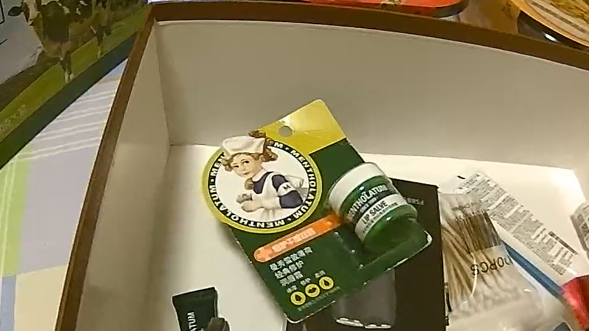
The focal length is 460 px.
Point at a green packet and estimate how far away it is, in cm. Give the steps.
Pixel: (316, 218)
Edges: (243, 250), (367, 163)
Size in pixels = sqrt((367 - 243)^2 + (250 - 163)^2) = 151 px
Actual size: about 7.6 cm
Depth = focal length * actual size / size in pixels = 460 * 7.6 / 151 = 23.2 cm
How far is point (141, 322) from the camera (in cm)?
23.5
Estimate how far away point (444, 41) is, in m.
0.25
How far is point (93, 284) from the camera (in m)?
0.16
